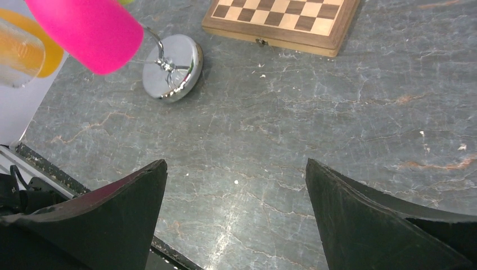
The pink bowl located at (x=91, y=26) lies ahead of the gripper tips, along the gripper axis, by 16.0cm.
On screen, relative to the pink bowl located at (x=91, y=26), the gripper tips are lower.
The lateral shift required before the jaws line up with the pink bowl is 14.7cm to the left.
